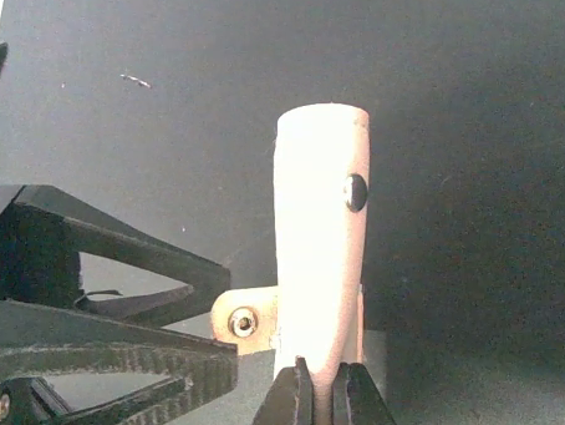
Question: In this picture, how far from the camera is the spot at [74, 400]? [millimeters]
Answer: 325 mm, roughly.

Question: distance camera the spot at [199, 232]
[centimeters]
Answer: Approximately 25.2 cm.

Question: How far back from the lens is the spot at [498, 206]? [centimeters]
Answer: Roughly 14.9 cm from the viewpoint.

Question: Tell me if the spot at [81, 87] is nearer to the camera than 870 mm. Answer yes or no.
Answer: Yes

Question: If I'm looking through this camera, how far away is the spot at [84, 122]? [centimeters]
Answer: Roughly 36.3 cm.

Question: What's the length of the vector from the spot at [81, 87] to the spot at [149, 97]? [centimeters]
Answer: Just about 10.2 cm.

